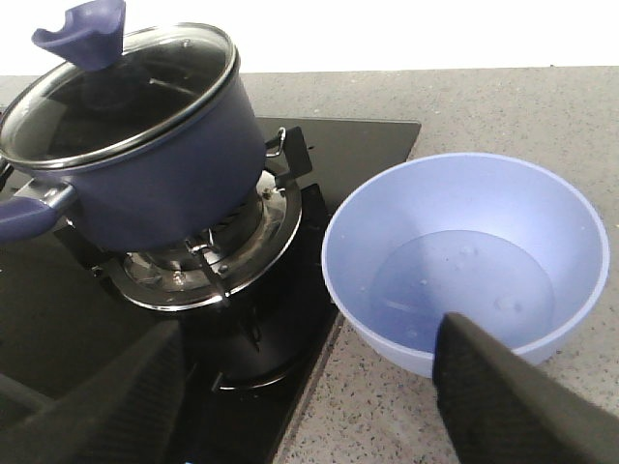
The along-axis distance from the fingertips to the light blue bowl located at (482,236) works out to 19.8 cm.
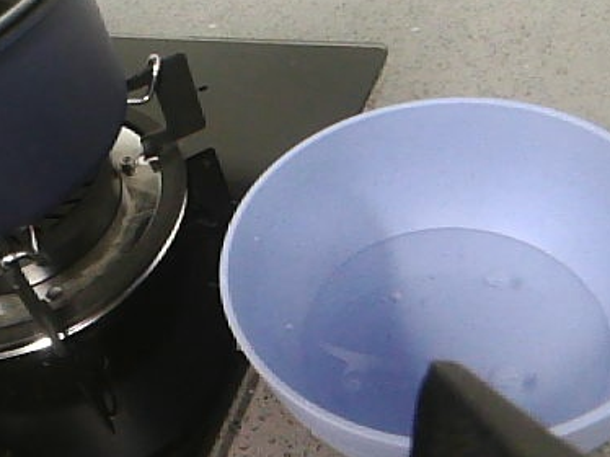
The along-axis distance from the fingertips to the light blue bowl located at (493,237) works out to 19.8 cm.
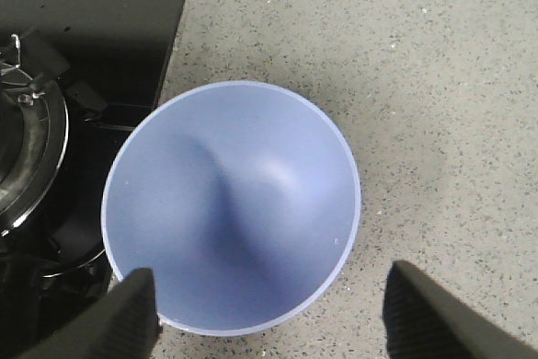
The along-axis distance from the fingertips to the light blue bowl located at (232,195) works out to 19.8 cm.
